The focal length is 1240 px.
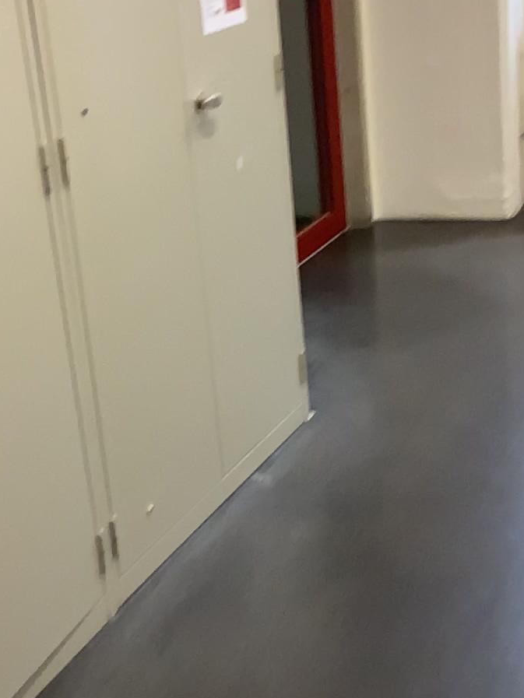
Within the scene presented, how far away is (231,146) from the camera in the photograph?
289 cm

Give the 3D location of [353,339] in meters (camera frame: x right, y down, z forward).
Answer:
(0.29, -0.03, 3.95)

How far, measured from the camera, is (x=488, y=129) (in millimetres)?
4952

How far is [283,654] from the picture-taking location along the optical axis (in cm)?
240

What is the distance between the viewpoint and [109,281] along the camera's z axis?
248cm

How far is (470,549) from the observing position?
2718 mm

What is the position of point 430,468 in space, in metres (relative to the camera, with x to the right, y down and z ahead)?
(0.41, 0.29, 3.10)

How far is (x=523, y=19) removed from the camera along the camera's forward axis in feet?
16.1

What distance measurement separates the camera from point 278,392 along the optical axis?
128 inches

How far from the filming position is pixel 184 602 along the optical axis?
2.59 m

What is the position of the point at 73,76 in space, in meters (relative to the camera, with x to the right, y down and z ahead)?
(-0.35, -0.51, 2.30)

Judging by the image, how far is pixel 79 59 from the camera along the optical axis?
2.31 metres
